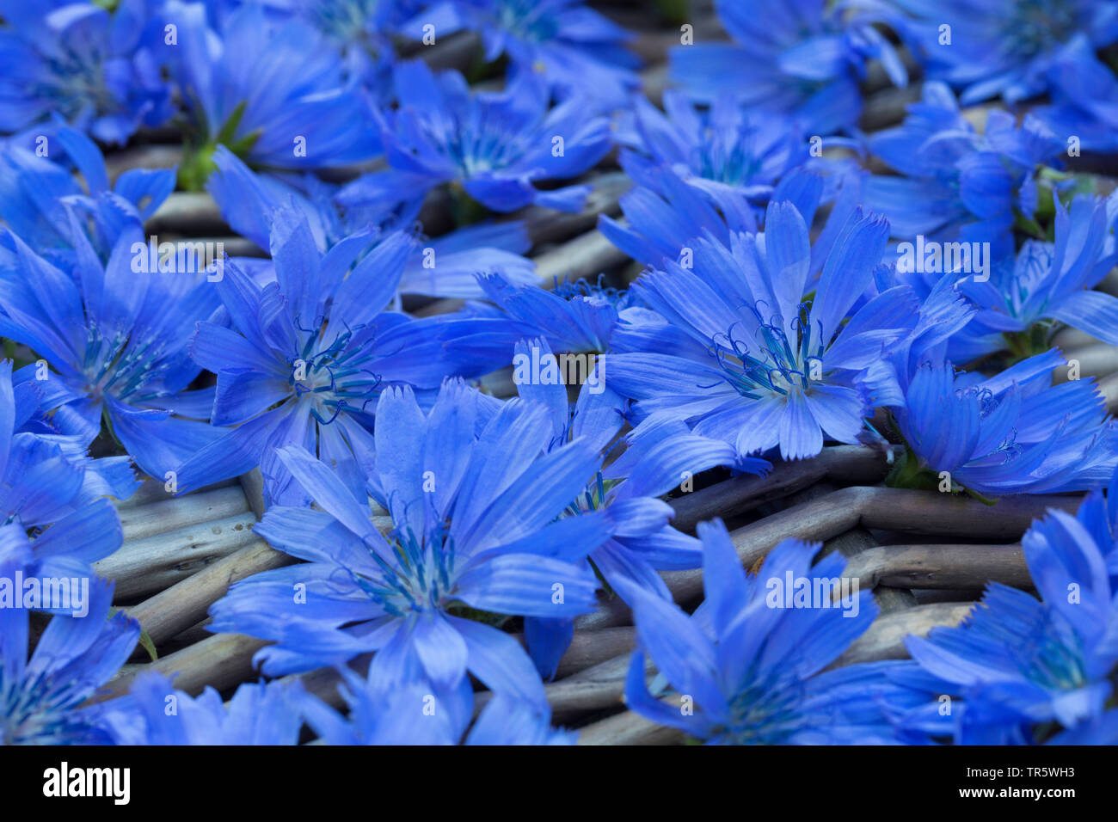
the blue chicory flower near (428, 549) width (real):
0.038 m
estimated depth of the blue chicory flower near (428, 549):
0.150 m
